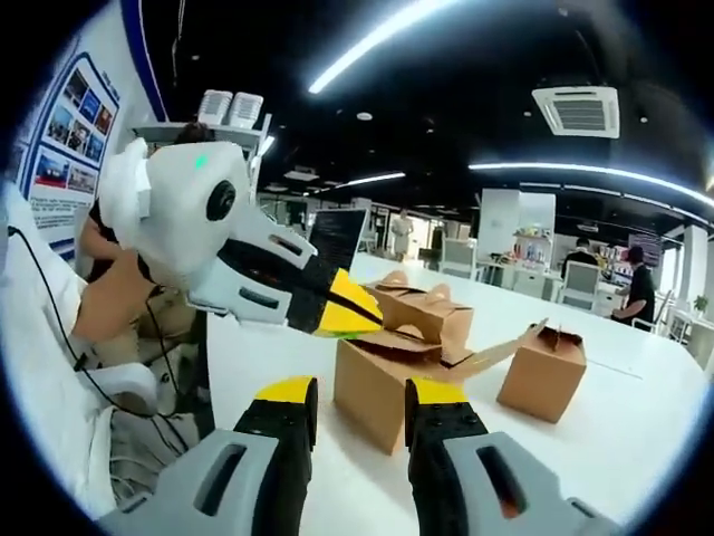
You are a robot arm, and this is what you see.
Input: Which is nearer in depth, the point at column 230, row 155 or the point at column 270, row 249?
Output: the point at column 230, row 155
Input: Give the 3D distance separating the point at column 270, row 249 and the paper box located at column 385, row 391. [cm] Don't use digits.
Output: thirteen centimetres
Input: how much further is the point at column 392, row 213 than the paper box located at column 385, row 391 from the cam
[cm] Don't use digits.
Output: five hundred nineteen centimetres
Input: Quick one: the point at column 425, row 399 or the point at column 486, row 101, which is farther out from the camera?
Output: the point at column 486, row 101
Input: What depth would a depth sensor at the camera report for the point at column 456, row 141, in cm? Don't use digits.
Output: three hundred four centimetres
